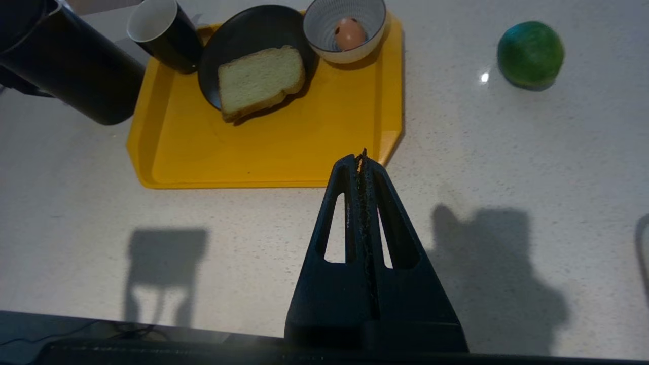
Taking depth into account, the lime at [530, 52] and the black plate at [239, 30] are 43 centimeters apart.
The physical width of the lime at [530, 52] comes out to 7 centimeters.
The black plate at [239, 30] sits 55 centimeters from the camera.
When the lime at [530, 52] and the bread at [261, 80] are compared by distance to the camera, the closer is the lime.
